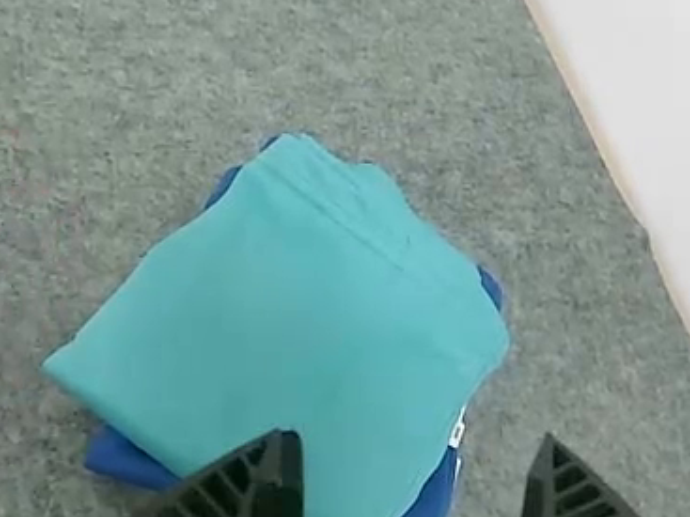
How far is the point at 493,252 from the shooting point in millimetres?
490

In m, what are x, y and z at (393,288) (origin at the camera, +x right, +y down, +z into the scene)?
(0.021, 0.013, 0.366)

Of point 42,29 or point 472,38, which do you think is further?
point 472,38

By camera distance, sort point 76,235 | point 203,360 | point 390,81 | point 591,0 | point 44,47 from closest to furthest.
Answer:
1. point 203,360
2. point 76,235
3. point 44,47
4. point 390,81
5. point 591,0

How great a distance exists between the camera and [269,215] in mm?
362

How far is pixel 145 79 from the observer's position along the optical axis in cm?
44.9

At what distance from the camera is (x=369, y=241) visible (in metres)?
0.37

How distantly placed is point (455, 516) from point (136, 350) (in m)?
0.17

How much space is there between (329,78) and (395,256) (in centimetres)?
17.0

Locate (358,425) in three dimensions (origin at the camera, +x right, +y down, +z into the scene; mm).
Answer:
(5, 65, 326)

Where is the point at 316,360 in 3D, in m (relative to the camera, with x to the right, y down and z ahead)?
(-0.011, 0.041, 0.336)

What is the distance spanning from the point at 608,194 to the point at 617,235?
0.106 feet

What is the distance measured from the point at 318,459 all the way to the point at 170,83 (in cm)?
23.3

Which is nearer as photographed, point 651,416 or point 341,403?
point 341,403

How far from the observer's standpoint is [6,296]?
0.36 m

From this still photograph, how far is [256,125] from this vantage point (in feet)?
1.52

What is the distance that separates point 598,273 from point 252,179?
0.820ft

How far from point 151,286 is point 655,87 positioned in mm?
372

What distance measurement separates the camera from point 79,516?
1.076 ft

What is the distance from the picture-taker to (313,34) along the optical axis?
519mm

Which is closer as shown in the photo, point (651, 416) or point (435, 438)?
point (435, 438)

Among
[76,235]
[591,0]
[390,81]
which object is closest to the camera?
[76,235]

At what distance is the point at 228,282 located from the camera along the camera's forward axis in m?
0.34
